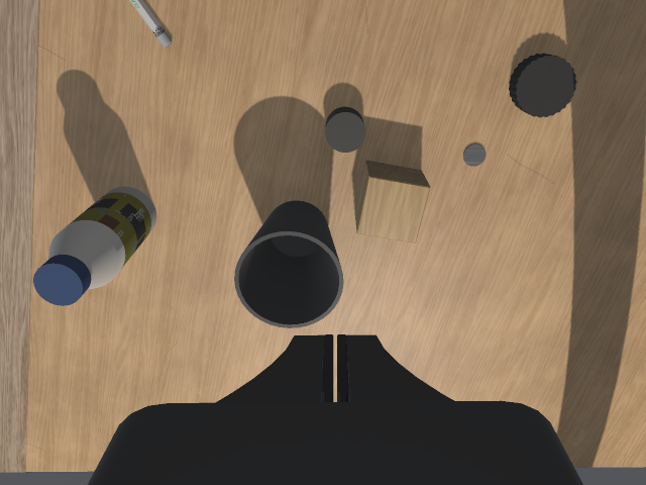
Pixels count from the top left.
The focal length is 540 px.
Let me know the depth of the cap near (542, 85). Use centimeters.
Roughly 39.2 centimeters from the viewpoint.
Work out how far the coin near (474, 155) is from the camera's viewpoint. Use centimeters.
It's 43.0 centimeters away.
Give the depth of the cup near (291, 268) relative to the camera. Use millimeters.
451 millimeters from the camera.
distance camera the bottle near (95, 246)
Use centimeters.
Maybe 36.3 centimeters.
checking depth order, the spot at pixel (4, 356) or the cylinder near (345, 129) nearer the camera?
The cylinder near (345, 129) is in front.
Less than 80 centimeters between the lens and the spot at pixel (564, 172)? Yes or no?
yes
